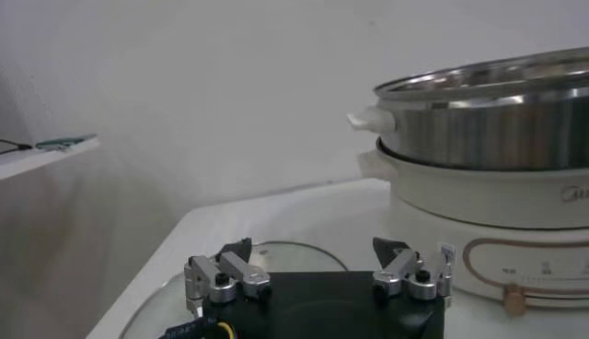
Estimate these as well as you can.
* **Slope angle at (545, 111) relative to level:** 89°
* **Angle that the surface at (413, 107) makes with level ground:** 89°
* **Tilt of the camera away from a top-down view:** 72°
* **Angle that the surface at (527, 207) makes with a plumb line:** 4°
